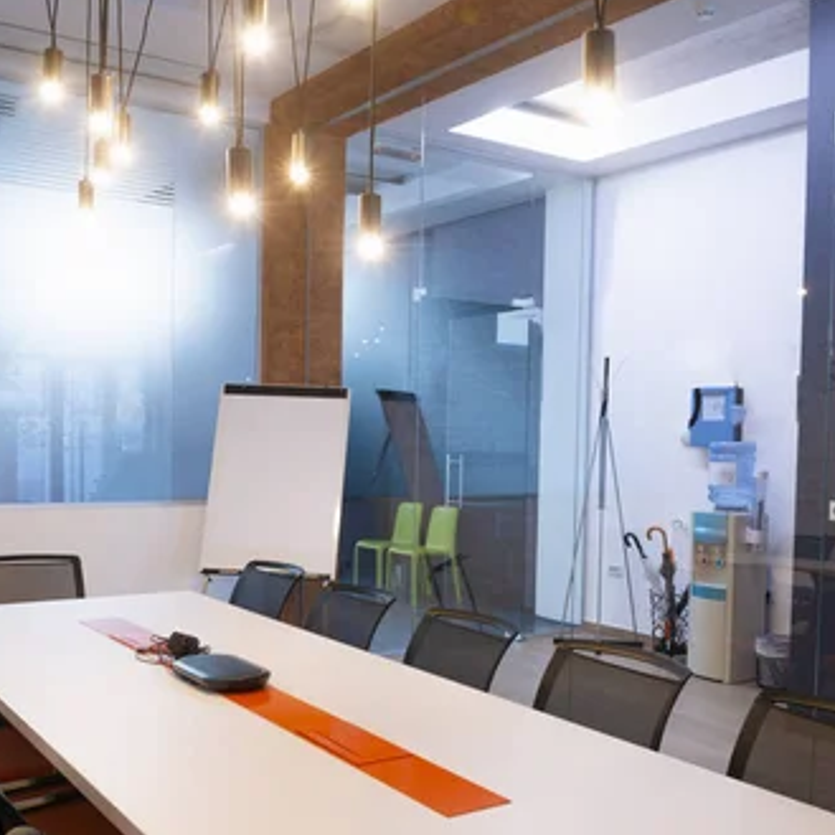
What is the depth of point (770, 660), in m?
6.084
